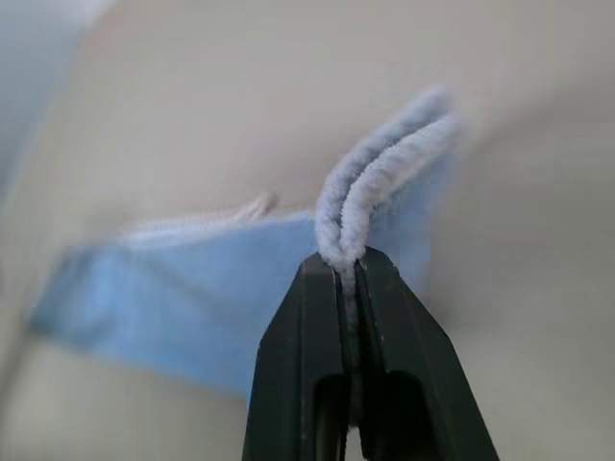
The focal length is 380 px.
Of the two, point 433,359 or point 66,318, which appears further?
point 66,318

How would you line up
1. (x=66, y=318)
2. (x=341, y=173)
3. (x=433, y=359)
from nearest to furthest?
(x=433, y=359) < (x=341, y=173) < (x=66, y=318)

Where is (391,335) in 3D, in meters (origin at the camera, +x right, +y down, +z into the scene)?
(0.015, 0.018, 0.063)

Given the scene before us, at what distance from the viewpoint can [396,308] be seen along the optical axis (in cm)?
6.8

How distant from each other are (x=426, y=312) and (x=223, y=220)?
0.573 ft

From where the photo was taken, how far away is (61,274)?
334 mm

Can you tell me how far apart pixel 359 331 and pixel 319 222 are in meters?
0.03

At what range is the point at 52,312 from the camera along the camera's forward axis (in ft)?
1.06

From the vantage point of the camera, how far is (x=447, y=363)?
2.43 inches

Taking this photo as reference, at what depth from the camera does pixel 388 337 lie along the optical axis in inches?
2.48

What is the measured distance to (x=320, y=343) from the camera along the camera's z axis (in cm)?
6.2

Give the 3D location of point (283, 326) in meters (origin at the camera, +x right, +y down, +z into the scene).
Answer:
(-0.003, 0.017, 0.068)

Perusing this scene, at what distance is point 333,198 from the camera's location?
0.288 feet

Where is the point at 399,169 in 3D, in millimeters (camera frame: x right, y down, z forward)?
(23, -15, 91)

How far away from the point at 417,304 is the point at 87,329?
287mm

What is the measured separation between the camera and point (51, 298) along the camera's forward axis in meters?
0.33

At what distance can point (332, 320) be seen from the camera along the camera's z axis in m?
0.07

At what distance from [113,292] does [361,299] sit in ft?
0.83

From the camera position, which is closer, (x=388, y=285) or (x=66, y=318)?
(x=388, y=285)

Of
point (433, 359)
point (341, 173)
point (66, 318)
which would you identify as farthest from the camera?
point (66, 318)

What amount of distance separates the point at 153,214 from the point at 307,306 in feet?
0.86
